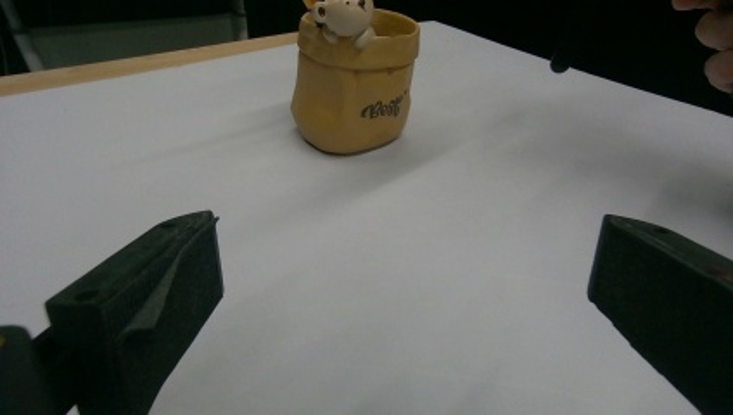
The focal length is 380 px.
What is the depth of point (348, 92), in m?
0.229
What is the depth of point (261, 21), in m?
1.653
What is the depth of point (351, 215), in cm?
21.4
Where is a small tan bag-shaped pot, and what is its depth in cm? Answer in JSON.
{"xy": [351, 82], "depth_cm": 22.6}
